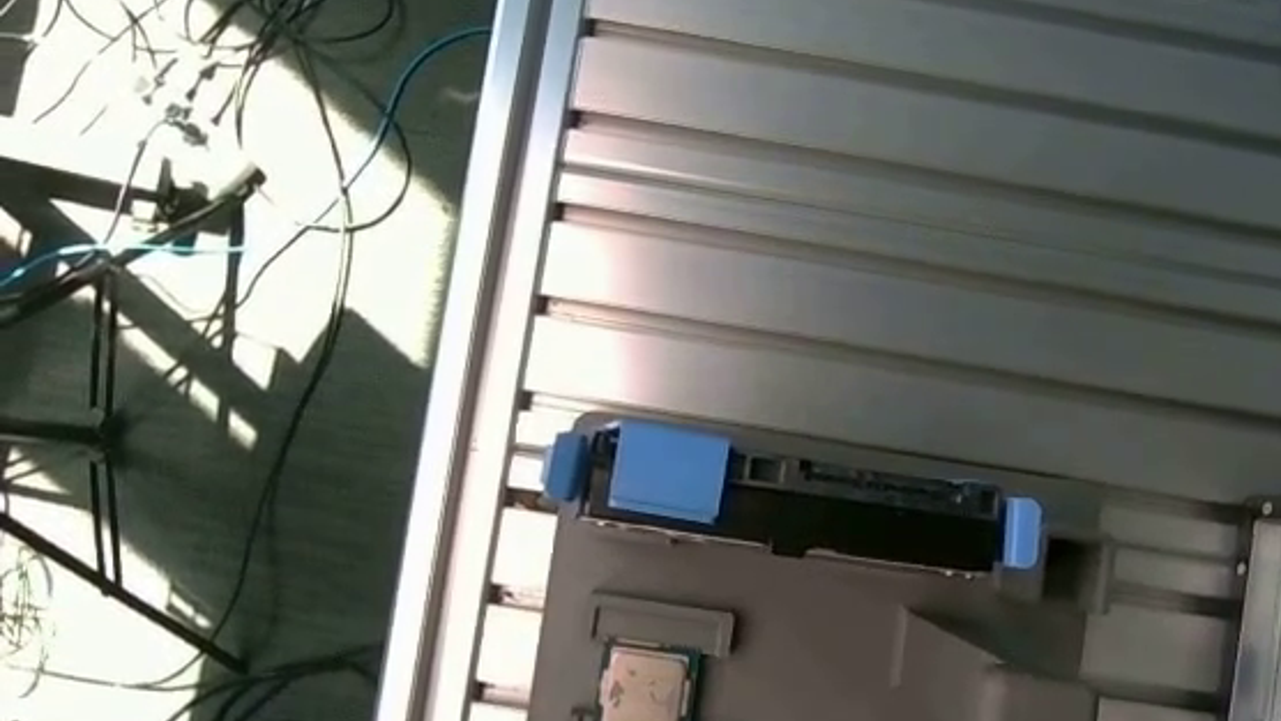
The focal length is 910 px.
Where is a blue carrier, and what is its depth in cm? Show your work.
Position in the image: (671, 473)
Edges: (546, 455), (1039, 547)
Apparent size = √((1039 - 546)² + (547 - 455)²) = 502 px
Real size ≈ 11.6 cm
Depth = focal length × real size / apparent size = 910 × 11.6 / 502 = 21.0 cm
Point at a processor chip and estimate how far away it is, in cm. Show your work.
Position in the image: (648, 692)
Edges: (599, 685), (690, 698)
Apparent size = √((690 - 599)² + (698 - 685)²) = 92 px
Real size ≈ 3.5 cm
Depth = focal length × real size / apparent size = 910 × 3.5 / 92 = 34.6 cm
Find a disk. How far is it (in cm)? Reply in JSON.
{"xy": [784, 507], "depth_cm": 22.0}
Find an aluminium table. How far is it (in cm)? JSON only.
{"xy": [968, 192], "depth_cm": 38.4}
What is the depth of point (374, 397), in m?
1.20
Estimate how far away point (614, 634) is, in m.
0.35
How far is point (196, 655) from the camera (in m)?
1.19
